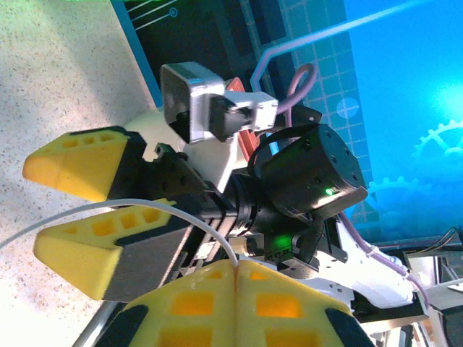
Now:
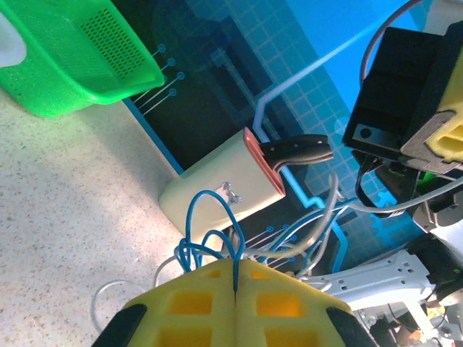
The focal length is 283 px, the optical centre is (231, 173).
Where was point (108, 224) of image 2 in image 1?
[44, 141]
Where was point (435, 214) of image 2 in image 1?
moved
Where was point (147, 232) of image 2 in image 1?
hidden
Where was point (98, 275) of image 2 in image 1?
[10, 194]
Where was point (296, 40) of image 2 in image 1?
out of view
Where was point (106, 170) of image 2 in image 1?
[62, 80]
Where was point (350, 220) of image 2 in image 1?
hidden
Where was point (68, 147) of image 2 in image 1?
[14, 39]
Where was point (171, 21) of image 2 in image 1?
out of view
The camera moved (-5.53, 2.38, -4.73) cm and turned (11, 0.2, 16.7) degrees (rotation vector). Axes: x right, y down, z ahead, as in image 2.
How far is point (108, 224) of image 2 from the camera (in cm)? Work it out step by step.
Match in image 1: (44, 141)
Lens distortion: small
With the camera's turn undone = (44, 141) rotated by (-11, -0.2, -16.7) degrees = (46, 251)
Shift in x = 46 - 108 = -62 px
Pixels from centre = 46 - 231 = -185 px
Depth = (focal length × move right - pixels from centre × move ahead) / shift = (283 × (-5.53) - (-185) × (-4.73)) / (-62) = (-1564.99 - 875.05) / (-62) = -2440.04 / (-62) = 39.4 cm
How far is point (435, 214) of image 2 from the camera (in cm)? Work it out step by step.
Match in image 1: it moved, so can't triangulate
Depth ≈ 24.5 cm
